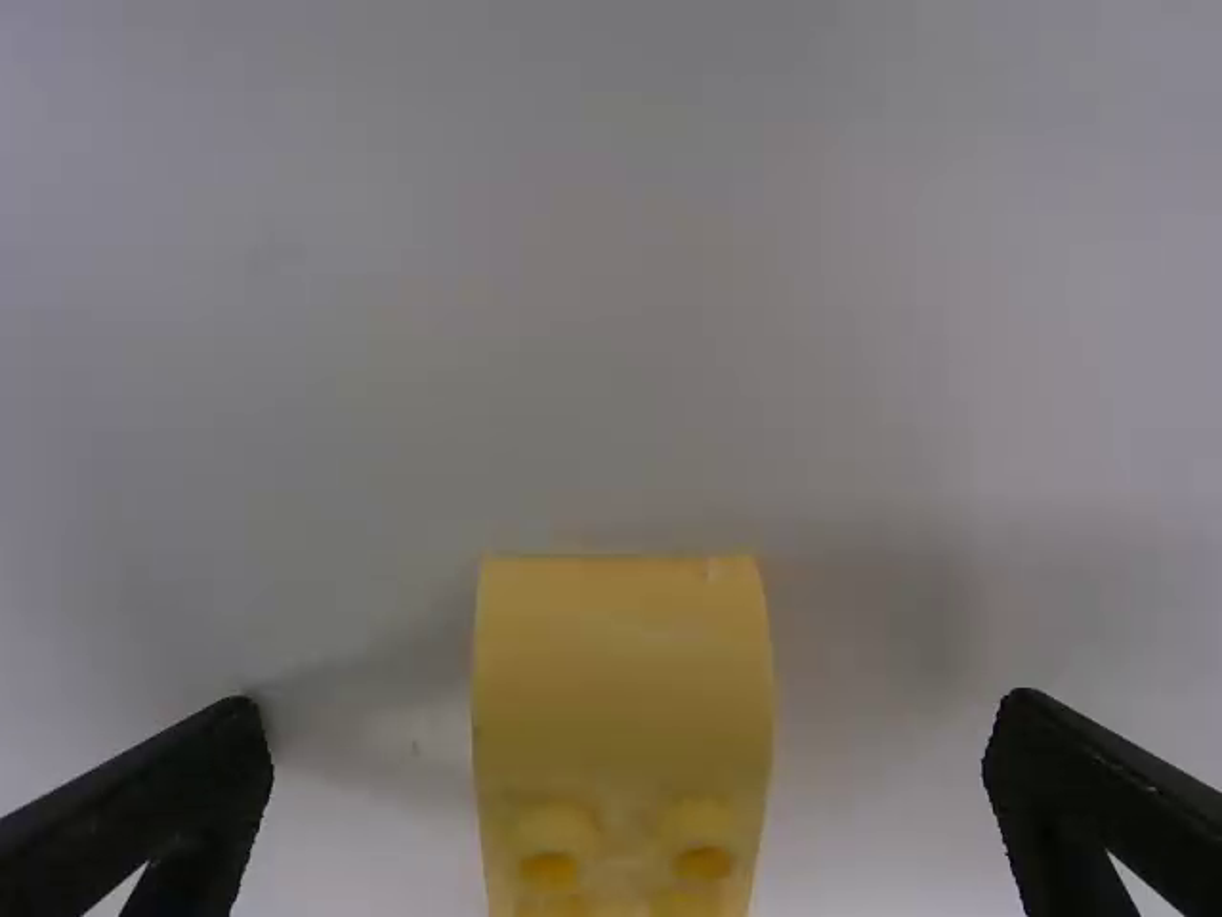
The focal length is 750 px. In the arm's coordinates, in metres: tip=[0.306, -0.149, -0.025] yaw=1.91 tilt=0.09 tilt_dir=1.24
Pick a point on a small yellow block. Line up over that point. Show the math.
Small yellow block: pixel (621, 661)
Where the gripper would land: (631, 736)
Gap right in the picture ≈ -0.002 m
Gap up in the picture ≈ 0.020 m
Picture right, in the arm's axes = (cos(yaw), sin(yaw)) = (cos(1.91), sin(1.91)) = (-0.333, 0.943)
Picture up, in the arm's axes = (-sin(yaw), cos(yaw)) = (-0.943, -0.333)
Move = gap right · picture right + gap up · picture up = -0.002 · (-0.333, 0.943) + 0.020 · (-0.943, -0.333) = (-0.018, -0.009) m
Target = tip + move = (0.306, -0.149) + (-0.018, -0.009) = (0.288, -0.158) m
Length of the move = √((-0.018)² + (-0.009)²) = 0.02012 m
Lined up before moving (within 0.02 m)? 0.02012 ≥ 0.02, so no
